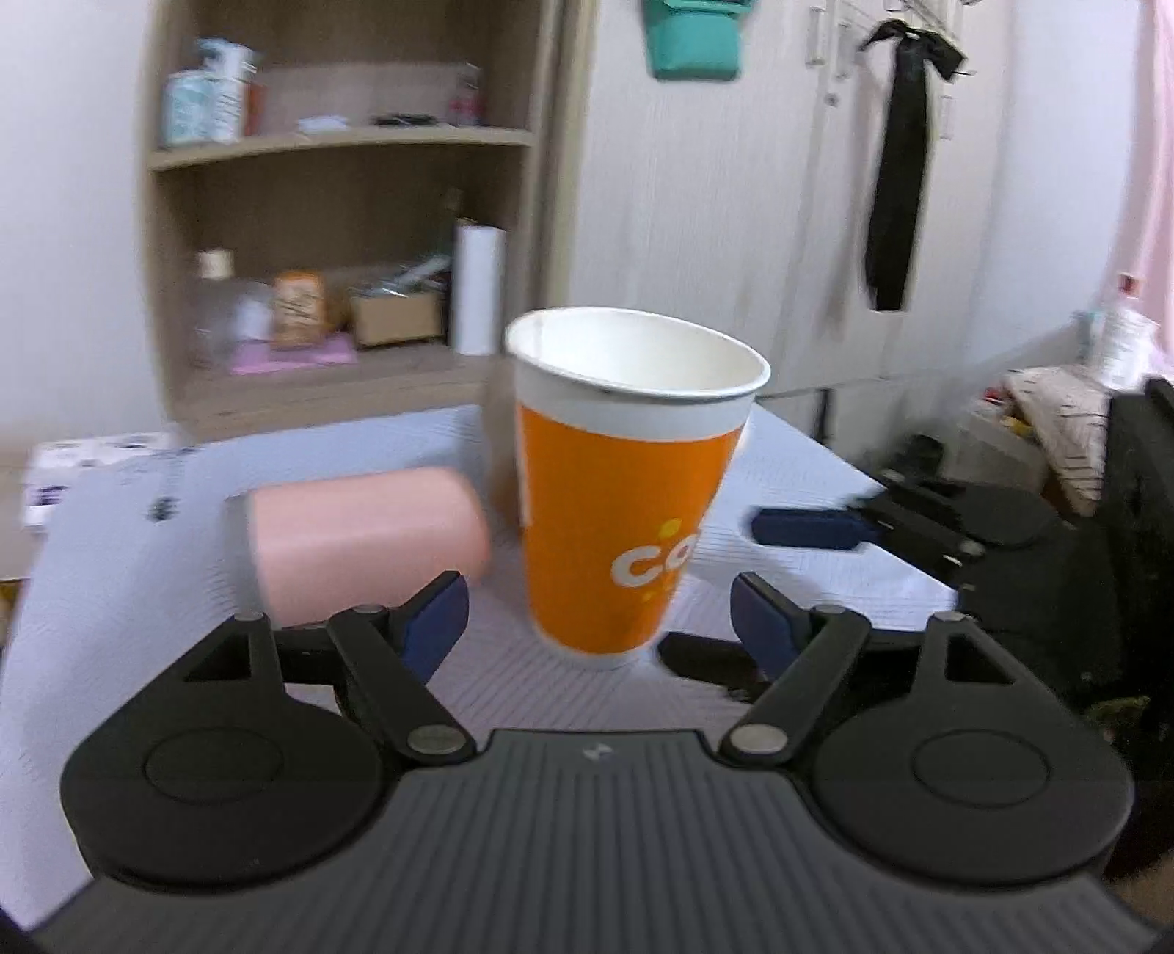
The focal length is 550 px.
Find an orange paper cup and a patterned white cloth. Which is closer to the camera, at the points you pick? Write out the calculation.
Orange paper cup: pixel (633, 405), depth: about 15.3 cm
Patterned white cloth: pixel (136, 581), depth: about 21.1 cm
Compare the depths: 15.3 < 21.1
Answer: orange paper cup
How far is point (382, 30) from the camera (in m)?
0.62
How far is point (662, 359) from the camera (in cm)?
21.6
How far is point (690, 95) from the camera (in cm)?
57.3
